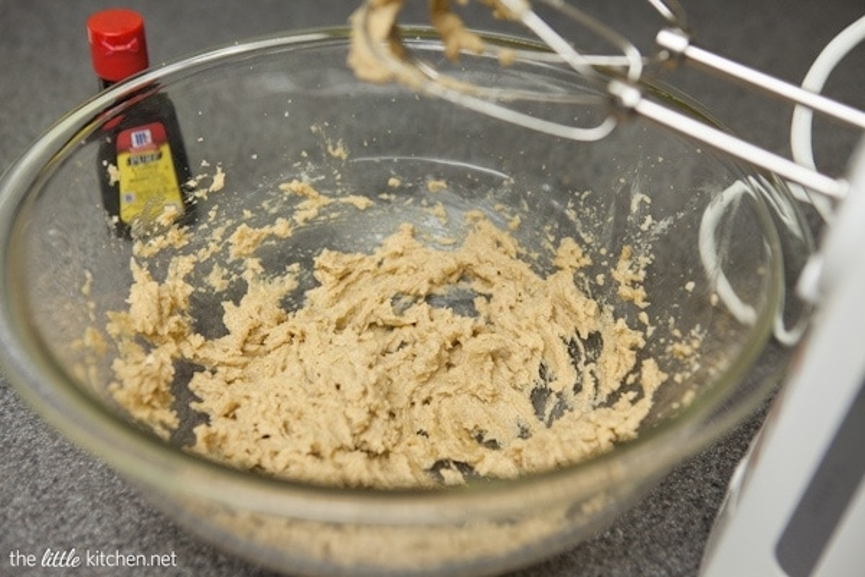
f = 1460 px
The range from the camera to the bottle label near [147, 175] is 69.5 centimetres.
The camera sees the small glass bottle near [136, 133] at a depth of 68.1 centimetres.
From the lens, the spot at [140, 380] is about 63.2 centimetres away.
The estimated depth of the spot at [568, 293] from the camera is 70.2 centimetres.
